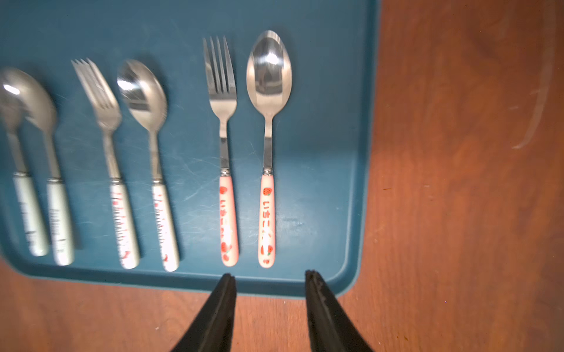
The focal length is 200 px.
The along-axis distance from the fingertips to the blue tray at (335, 91) works out to 11.2 cm.
The along-axis distance from the fingertips to the pink-handled fork at (225, 182) works out to 8.9 cm.
The along-axis distance from the fingertips to the pink-handled spoon at (268, 152) works out to 10.0 cm.
In this image, the blue tray at (335, 91) sits on the gripper's right.
In the eye-in-hand camera, the up/down gap between the gripper's aim and the blue tray at (335, 91) is 7.1 cm up.
On the wrist cam picture, the pink-handled fork at (225, 182) is away from where the fingers aim, vertically, by 0.3 cm up.
Aiming the tool tip at the pink-handled spoon at (268, 152) without moving forward requires 0.6 cm left and 2.6 cm up.
The lateral correction needed for the pink-handled fork at (225, 182) is to the left.
